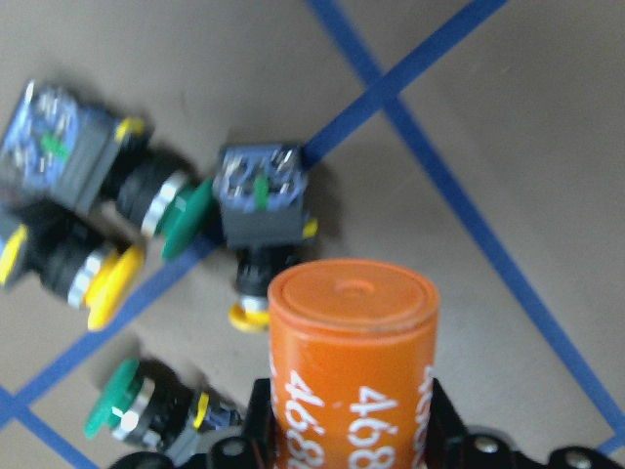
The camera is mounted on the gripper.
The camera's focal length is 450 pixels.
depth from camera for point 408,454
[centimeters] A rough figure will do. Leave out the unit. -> 12
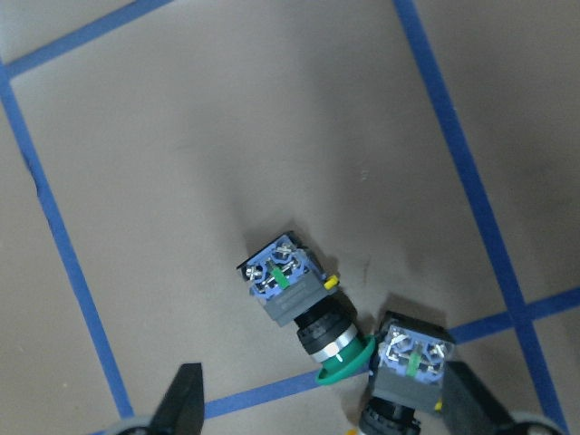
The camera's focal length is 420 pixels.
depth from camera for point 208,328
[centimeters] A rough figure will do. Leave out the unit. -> 24
